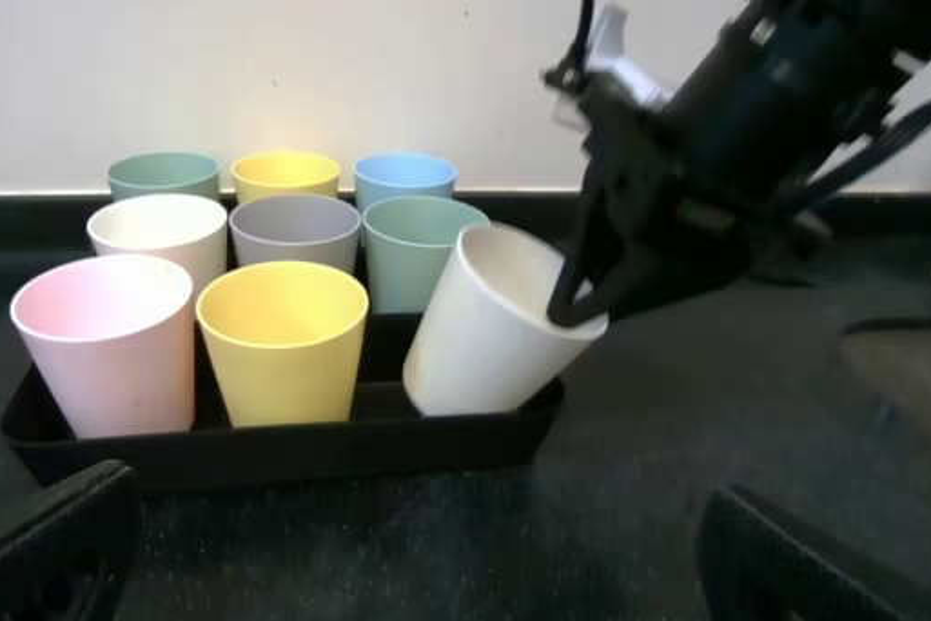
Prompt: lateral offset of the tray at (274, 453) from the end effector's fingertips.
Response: Left by 61 millimetres

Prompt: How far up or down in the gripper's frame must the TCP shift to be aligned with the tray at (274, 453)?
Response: Down by 96 millimetres

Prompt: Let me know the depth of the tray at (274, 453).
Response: About 268 millimetres

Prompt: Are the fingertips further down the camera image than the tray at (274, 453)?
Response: Yes

